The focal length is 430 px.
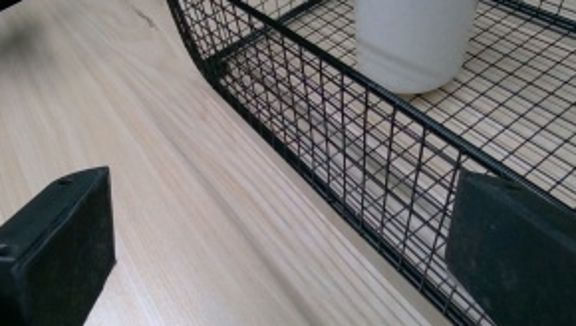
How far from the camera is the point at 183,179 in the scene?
0.273 m

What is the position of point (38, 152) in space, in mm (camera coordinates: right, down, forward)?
(-190, -8, 308)

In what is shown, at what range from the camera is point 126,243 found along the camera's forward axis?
0.248 metres

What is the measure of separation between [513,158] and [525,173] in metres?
0.012

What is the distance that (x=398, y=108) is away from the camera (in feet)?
0.479

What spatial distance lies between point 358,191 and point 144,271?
0.129 metres

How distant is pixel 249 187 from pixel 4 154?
205 millimetres

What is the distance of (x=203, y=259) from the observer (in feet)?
0.771

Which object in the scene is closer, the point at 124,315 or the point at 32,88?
the point at 124,315

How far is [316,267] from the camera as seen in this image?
0.225m

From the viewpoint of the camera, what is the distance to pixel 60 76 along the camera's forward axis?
367mm

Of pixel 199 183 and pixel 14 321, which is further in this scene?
pixel 199 183

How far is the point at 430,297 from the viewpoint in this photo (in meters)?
0.204

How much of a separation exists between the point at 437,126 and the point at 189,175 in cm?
17.6

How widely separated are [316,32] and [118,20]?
207mm

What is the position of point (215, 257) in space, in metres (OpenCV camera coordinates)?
(-0.041, 0.052, 0.235)

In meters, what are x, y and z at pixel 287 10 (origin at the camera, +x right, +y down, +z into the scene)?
(-0.002, -0.132, 0.377)

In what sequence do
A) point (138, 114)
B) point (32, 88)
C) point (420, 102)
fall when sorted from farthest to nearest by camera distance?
1. point (32, 88)
2. point (138, 114)
3. point (420, 102)

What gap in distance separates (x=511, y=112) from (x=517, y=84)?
0.026m

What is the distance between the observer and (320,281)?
22.1cm

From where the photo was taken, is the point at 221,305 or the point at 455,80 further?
the point at 455,80

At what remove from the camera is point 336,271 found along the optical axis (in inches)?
8.76

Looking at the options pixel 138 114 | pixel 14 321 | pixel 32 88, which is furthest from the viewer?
pixel 32 88
